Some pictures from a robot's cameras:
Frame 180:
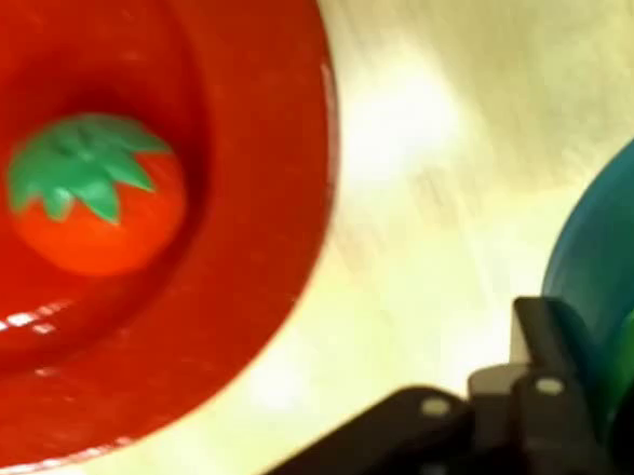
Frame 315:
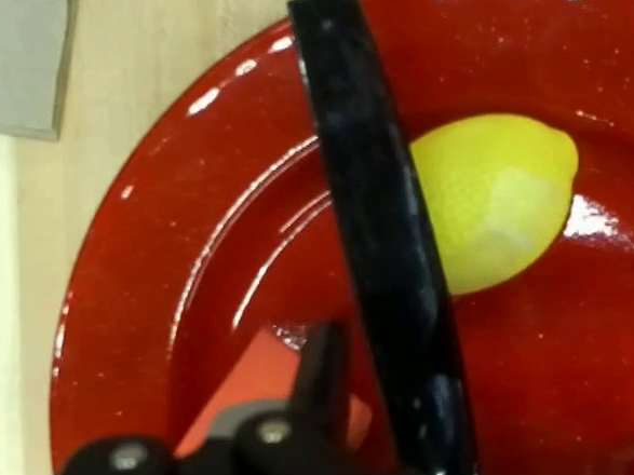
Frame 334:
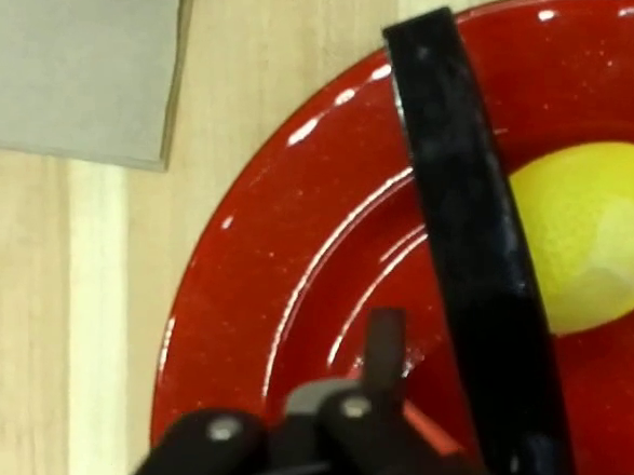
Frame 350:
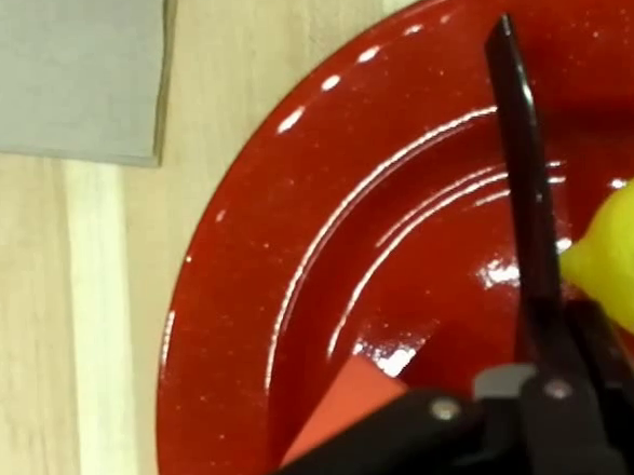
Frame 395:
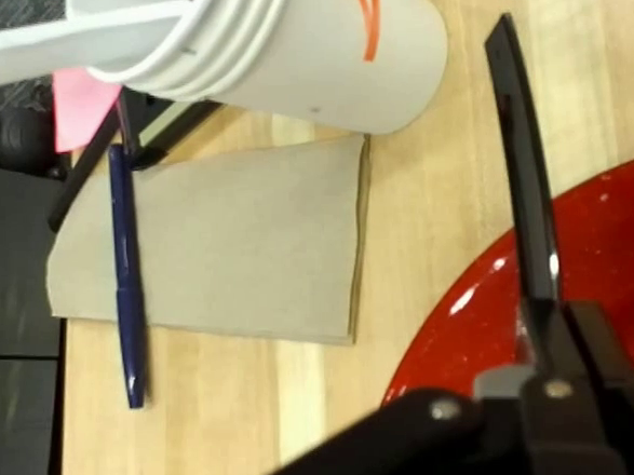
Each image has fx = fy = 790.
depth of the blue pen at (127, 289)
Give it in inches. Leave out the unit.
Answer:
16.2
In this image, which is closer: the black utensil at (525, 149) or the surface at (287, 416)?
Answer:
black utensil at (525, 149)
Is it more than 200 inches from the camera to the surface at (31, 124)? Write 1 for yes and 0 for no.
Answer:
0
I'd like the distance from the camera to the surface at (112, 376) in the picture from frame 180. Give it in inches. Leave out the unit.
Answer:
10.8
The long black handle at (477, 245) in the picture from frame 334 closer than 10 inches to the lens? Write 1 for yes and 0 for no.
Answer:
1
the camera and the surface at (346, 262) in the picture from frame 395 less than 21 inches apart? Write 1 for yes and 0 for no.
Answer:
1
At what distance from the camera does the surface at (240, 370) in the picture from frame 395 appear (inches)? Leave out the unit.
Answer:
13.9
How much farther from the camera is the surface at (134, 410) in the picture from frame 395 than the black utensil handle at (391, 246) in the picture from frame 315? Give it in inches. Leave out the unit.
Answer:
9.5
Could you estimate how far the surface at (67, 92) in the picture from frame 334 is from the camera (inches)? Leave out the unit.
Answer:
12.2
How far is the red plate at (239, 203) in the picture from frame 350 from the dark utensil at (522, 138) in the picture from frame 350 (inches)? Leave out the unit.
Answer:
3.7
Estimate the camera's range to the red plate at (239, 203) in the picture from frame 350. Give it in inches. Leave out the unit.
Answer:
9.4
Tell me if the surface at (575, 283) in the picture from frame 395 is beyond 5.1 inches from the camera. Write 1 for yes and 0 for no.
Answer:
1
